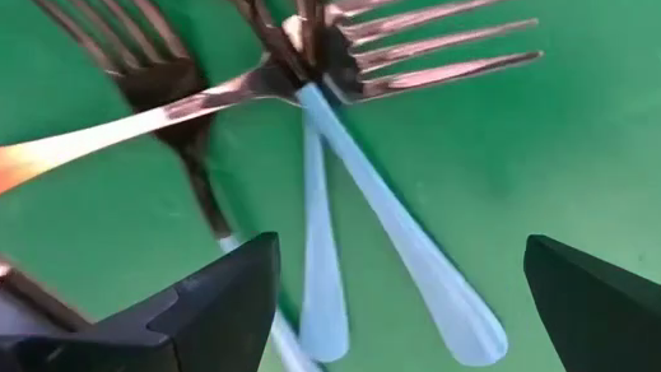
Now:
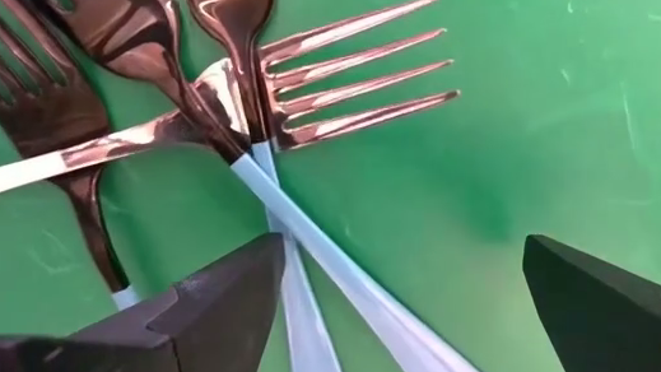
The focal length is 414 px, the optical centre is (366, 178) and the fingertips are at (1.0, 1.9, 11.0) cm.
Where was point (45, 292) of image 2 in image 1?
[164, 230]
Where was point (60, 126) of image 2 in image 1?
[164, 92]
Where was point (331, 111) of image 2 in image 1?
[405, 65]
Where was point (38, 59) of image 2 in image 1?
[147, 35]
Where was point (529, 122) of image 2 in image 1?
[615, 105]
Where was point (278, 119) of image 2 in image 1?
[352, 71]
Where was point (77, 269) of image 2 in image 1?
[188, 214]
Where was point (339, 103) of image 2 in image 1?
[413, 58]
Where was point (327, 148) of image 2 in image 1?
[400, 101]
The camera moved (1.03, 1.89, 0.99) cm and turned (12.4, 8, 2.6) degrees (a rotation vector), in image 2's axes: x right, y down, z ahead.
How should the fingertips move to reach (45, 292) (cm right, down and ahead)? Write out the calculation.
Match in image 1: (164, 230)
Lens distortion: small
Without the rotation = (164, 230) rotated by (-12.4, -8, -2.6) degrees = (77, 346)
Parallax in y = 346 - 292 = 54 px
Pixels from centre = 346 - 178 = 168 px
Depth = (focal length * move down - pixels from centre * move ahead) / parallax = (414 * 1.89 - 168 * 0.99) / 54 = (782.46 - 166.32) / 54 = 616.14 / 54 = 11.4 cm
Right of the camera: about -9.0 cm
Down from the camera: about 3.2 cm
From the fingertips = (right, down, depth) - fingertips = (-9.0, 3.2, 11.4) - (1.0, 1.9, 11.0) = (-10.0, 1.3, 0.4) cm
Would closing now pinch that exact spot? no
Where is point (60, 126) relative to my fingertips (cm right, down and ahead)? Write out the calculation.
Match in image 1: (164, 92)
Lens distortion: small
Without the rotation = (164, 92) rotated by (-12.4, -8, -2.6) degrees = (90, 191)
Parallax in y = 191 - 126 = 65 px
Pixels from centre = 191 - 178 = 13 px
Depth = (focal length * move down - pixels from centre * move ahead) / parallax = (414 * 1.89 - 13 * 0.99) / 65 = (782.46 - 12.87) / 65 = 769.59 / 65 = 11.8 cm
Right of the camera = (x - centre x) * depth / focal length = (60 - 366) * 11.8 / 414 = -8.7 cm
Down from the camera = (y - centre y) * depth / focal length = (126 - 178) * 11.8 / 414 = -1.5 cm
From the fingertips = (right, down, depth) - fingertips = (-8.7, -1.5, 11.8) - (1.0, 1.9, 11.0) = (-9.7, -3.4, 0.8) cm
Would closing now pinch that exact spot? no
